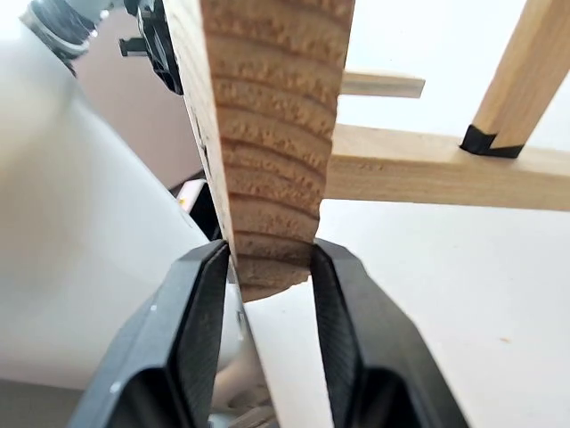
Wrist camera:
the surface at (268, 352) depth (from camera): 23.8 centimetres
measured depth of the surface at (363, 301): 6.4 centimetres
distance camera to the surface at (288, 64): 6.0 centimetres
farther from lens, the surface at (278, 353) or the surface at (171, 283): the surface at (278, 353)
